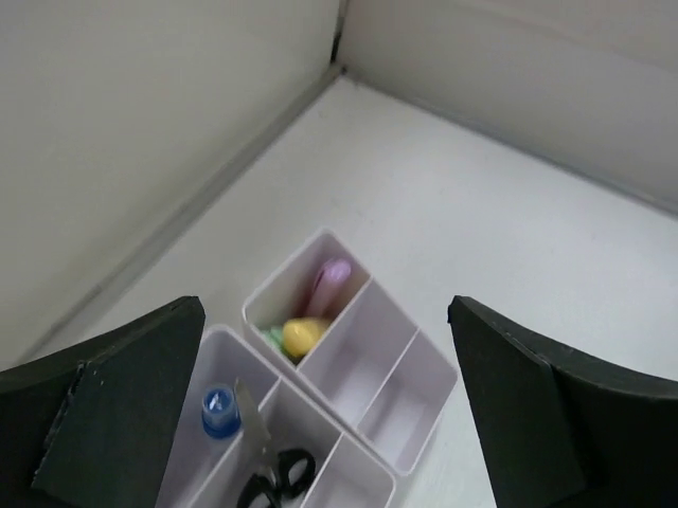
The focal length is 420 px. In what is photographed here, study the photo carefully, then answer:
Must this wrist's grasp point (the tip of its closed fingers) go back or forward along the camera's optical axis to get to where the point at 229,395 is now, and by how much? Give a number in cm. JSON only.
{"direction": "forward", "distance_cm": 7.5}

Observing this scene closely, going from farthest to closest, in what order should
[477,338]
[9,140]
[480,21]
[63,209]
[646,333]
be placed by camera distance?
[480,21], [646,333], [63,209], [9,140], [477,338]

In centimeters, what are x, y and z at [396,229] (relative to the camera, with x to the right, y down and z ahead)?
(6.6, -3.7, 50.2)

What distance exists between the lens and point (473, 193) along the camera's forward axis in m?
0.568

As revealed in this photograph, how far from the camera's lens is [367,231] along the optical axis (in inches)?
19.40

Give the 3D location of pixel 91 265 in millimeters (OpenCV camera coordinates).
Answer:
(-233, 5, 382)

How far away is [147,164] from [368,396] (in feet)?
0.971

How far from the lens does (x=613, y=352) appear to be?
450 mm

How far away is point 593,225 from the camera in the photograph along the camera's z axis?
572 mm

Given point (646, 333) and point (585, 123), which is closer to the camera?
point (646, 333)

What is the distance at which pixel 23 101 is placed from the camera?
0.822ft

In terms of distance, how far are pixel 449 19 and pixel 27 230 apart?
630mm

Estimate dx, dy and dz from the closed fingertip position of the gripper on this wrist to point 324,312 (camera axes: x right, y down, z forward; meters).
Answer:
(-0.009, 0.028, 0.197)

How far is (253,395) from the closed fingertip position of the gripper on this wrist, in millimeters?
154

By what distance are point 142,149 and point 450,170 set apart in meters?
0.399

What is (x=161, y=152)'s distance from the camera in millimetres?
398

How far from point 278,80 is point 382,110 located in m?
0.177

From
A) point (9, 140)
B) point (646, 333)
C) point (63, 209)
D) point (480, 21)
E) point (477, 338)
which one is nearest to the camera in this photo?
point (477, 338)

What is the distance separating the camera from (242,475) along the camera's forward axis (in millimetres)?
265

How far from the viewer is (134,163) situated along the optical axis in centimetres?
37.0

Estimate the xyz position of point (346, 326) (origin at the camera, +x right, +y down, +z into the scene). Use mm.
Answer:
(4, 54, 335)

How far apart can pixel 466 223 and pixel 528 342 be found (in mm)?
453

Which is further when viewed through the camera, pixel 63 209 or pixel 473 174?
pixel 473 174

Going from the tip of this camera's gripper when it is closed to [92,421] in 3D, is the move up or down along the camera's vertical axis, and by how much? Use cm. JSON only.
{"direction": "down", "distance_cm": 1.7}

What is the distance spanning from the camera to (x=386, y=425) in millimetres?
358

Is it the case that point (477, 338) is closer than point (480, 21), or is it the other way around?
point (477, 338)

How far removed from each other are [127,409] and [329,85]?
65.5 cm
